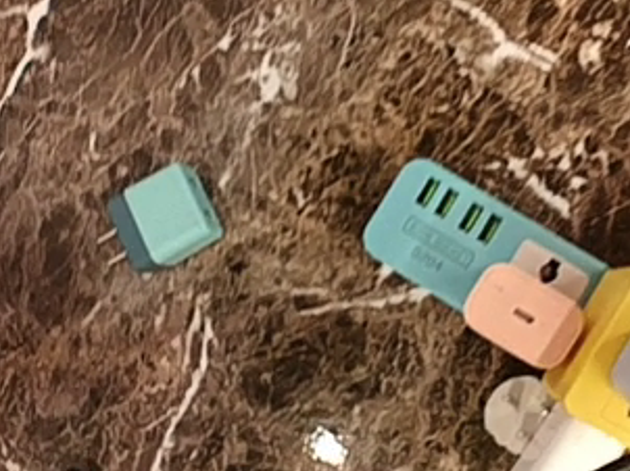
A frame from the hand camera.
If the robot turned its wrist camera as little as possible so that the teal power strip ended up dead centre, would it turn right or left? right
If the pink charger were pushed directly toward the centre of the photo, which way would it move in the image, right or left? left
Measuring x from the photo's centre, increasing to the right, is the pink charger's horizontal error positive or negative? positive
